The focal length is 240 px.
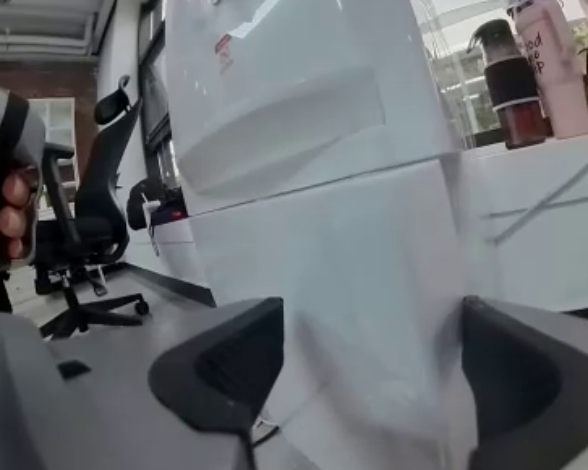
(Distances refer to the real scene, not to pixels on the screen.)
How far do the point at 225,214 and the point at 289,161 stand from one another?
0.107m

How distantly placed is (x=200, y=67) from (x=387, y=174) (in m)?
0.274

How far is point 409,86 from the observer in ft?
0.311

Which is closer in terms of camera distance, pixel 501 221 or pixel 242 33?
pixel 242 33

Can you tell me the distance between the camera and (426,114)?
94 millimetres

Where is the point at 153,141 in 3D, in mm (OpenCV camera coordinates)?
(-1183, -695, 1898)

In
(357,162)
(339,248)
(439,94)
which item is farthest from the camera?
(339,248)

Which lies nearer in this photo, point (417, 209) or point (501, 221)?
point (417, 209)

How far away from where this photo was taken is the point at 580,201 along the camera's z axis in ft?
0.627

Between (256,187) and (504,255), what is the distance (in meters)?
0.375

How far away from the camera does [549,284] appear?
0.851 feet

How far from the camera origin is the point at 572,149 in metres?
0.178

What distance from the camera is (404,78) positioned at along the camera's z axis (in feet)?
0.312

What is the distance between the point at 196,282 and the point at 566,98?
1309mm

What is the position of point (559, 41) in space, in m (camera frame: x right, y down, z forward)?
(0.391, -0.286, 0.154)

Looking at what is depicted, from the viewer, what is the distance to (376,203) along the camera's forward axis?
0.128m

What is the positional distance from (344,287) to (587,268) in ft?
1.305

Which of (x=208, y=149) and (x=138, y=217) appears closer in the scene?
(x=208, y=149)

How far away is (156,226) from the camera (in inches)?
52.93

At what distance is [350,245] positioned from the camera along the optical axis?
148 mm

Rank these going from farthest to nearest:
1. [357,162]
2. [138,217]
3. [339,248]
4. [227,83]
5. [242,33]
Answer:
[138,217] > [227,83] > [242,33] > [339,248] > [357,162]

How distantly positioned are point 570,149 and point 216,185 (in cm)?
43.5

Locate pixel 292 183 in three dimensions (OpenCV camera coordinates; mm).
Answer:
(-2, -34, 165)
